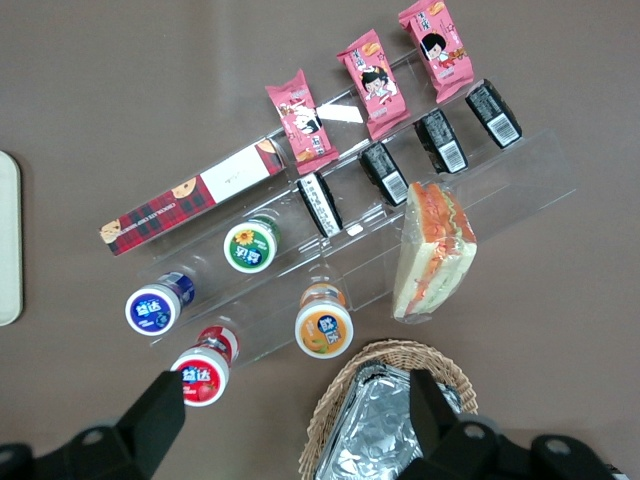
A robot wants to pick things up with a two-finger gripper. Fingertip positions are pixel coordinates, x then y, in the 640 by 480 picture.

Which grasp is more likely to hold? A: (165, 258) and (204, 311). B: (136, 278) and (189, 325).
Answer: B

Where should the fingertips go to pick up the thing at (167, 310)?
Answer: [[139, 278], [182, 328]]

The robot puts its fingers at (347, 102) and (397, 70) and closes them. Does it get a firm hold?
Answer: Yes

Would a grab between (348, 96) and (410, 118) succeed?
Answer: No

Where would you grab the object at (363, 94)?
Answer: [[349, 99], [396, 76]]

